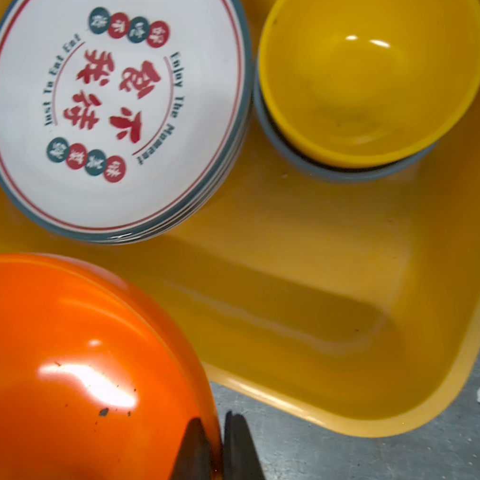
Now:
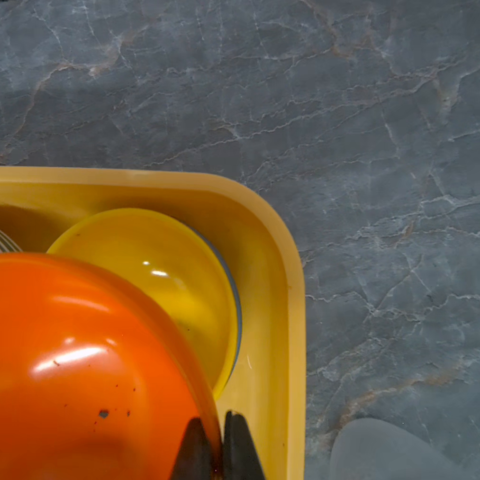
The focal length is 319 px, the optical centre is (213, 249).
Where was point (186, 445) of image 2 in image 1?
on the gripper
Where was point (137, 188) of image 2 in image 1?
out of view
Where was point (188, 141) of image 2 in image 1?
out of view
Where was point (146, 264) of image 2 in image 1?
[374, 22]
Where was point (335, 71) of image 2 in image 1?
out of view
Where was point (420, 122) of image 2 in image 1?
out of view
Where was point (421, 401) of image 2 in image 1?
out of view
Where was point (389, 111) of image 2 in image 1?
out of view
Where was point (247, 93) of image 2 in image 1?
out of view
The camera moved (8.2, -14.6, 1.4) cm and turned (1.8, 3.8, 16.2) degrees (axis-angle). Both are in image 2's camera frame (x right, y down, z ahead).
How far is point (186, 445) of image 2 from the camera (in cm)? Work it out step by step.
In image 1: it moves with the camera, so can't triangulate
Estimated depth ≈ 8.0 cm
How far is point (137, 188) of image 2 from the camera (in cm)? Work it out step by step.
In image 1: out of view, so can't triangulate
Estimated depth ≈ 15.4 cm
